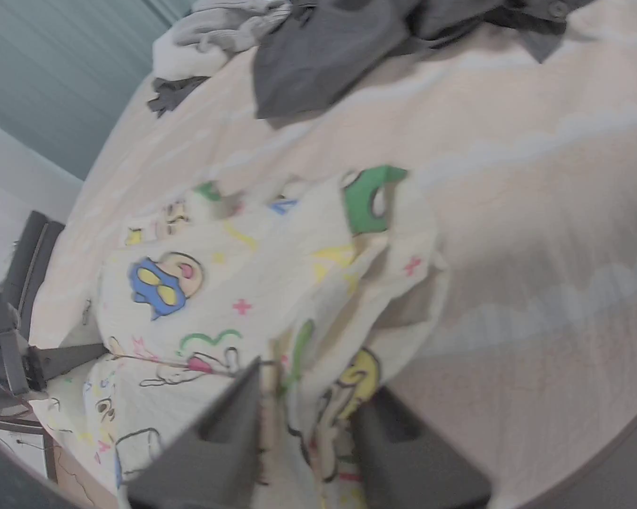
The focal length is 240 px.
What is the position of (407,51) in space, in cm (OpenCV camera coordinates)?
(6.8, -14.4, 13.7)

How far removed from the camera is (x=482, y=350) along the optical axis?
81 millimetres

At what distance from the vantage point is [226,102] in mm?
243

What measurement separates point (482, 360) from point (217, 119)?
0.983 feet

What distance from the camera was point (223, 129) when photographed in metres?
0.219

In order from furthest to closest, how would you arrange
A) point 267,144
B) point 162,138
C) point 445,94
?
point 162,138 → point 267,144 → point 445,94

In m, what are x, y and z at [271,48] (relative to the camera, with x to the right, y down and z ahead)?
(-0.059, -0.270, 0.252)

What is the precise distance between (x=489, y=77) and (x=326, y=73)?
0.345 feet

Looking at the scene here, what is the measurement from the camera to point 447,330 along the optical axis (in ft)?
0.291

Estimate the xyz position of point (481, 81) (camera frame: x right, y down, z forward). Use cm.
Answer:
(10.3, -10.2, 11.3)

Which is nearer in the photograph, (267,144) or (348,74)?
(348,74)

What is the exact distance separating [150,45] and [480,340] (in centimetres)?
175.3

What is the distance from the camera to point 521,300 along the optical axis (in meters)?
0.080

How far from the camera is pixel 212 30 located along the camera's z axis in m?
0.276

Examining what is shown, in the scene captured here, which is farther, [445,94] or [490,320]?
[445,94]

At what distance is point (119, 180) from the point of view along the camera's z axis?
33.4 centimetres

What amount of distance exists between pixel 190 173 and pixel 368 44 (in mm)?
195

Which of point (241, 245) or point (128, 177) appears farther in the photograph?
point (128, 177)

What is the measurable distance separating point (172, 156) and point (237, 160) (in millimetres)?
139

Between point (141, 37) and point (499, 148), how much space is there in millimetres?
1710

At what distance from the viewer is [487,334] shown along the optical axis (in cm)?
8.2

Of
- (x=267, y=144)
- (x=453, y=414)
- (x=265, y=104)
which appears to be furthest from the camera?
(x=267, y=144)

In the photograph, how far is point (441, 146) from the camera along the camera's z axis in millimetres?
113
